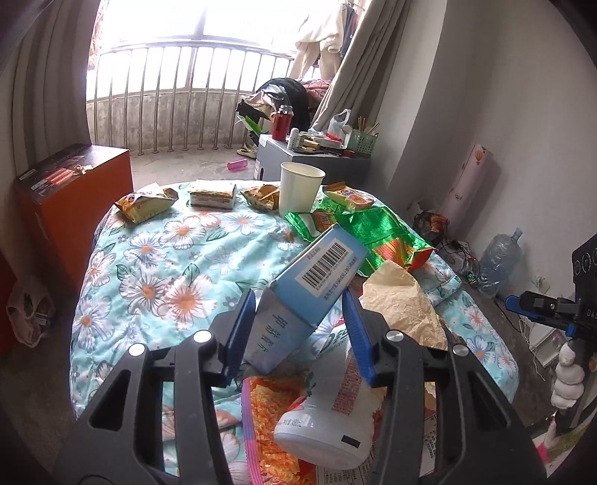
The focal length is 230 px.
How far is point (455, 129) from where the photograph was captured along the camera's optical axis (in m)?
1.336

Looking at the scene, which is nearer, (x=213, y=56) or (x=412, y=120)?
(x=412, y=120)

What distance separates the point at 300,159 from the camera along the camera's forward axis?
100.7 cm

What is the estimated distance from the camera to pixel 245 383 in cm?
16.8

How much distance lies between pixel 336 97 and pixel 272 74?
1.082 meters

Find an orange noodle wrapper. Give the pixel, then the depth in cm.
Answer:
(272, 414), 14.5 cm

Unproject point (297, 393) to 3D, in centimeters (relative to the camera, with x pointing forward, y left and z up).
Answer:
(16.7, 0.3, -13.6)

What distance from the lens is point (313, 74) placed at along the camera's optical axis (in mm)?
1849

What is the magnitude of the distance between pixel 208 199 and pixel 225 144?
2059mm

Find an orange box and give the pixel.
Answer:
[66, 209]

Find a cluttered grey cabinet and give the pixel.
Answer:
(298, 160)

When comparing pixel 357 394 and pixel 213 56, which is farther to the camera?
pixel 213 56

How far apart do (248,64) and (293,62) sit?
433 millimetres

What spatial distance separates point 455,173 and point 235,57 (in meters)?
2.118

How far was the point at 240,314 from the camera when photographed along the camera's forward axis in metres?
0.090

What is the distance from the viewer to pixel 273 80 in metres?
1.371

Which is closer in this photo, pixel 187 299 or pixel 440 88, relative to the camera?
pixel 187 299

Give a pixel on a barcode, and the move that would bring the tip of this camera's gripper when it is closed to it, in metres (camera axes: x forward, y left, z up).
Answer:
(313,275), offset (-0.018, -0.007, 0.016)

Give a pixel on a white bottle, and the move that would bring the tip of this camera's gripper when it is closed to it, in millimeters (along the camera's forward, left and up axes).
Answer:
(336, 418), offset (-29, -21, -70)

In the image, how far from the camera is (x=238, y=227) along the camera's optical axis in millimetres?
324

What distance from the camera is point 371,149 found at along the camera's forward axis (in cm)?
126.5

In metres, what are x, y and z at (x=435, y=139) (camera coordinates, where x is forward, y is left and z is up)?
(1.289, -0.943, 0.683)
